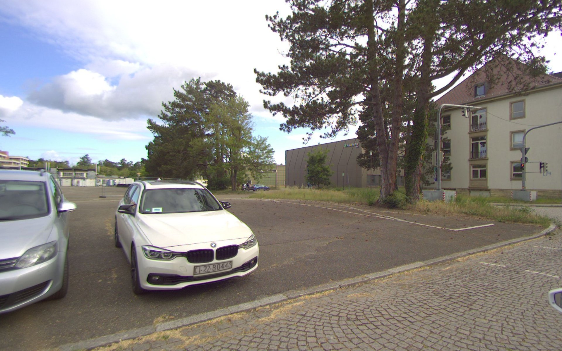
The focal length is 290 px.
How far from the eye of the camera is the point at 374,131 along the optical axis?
1677cm

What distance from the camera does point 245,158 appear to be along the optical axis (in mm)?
42863

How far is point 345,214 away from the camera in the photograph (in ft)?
40.7

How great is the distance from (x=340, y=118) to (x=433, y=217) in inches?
229

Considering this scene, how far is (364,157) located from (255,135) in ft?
53.6

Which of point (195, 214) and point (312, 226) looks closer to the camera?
point (195, 214)

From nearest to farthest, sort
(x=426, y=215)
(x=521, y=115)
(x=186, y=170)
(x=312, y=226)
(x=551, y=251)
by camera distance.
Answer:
(x=551, y=251) < (x=312, y=226) < (x=426, y=215) < (x=521, y=115) < (x=186, y=170)

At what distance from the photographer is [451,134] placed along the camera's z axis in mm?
40483

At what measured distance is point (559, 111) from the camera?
1217 inches

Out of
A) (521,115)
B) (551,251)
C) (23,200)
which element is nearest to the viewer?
(23,200)

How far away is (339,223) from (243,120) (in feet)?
118

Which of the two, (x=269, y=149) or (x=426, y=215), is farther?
(x=269, y=149)

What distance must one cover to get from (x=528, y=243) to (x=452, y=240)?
2.05m

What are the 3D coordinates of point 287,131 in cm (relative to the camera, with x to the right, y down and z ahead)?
(31, -287, 1871)

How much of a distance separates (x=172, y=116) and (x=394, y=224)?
4485cm

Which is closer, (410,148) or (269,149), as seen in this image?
(410,148)

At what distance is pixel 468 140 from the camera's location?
38667mm

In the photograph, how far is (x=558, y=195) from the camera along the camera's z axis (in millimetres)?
30197

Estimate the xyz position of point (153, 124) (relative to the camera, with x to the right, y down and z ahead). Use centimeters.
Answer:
(-2013, -792, 4469)

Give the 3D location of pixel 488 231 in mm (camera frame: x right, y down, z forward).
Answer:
(6428, 1625, 9045)

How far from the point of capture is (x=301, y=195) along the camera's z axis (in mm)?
24328

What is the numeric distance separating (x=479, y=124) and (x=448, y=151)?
5.66 meters

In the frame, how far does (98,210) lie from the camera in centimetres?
1161
